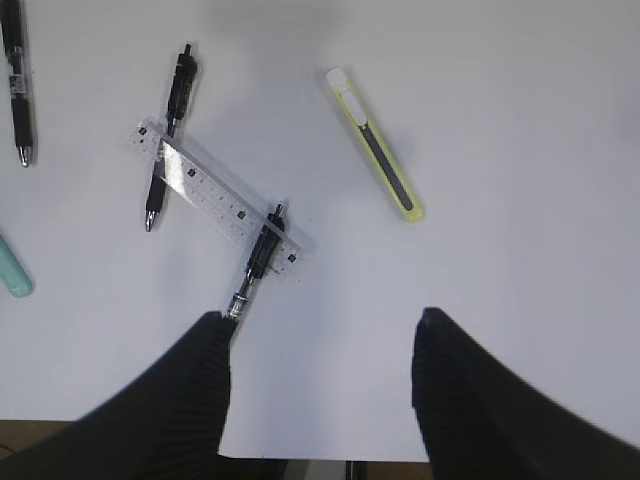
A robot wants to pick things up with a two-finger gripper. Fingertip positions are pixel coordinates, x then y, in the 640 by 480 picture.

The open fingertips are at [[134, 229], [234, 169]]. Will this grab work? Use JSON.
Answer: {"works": true}

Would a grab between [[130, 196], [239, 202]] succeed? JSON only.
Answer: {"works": false, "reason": "finger_hits_object"}

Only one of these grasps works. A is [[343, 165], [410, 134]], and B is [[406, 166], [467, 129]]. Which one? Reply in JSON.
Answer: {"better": "A", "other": "misses"}

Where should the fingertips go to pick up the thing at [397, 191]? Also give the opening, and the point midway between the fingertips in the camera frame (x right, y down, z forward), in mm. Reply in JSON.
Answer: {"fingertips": [[353, 157], [395, 133]], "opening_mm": 36, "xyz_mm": [39, -56, 365]}

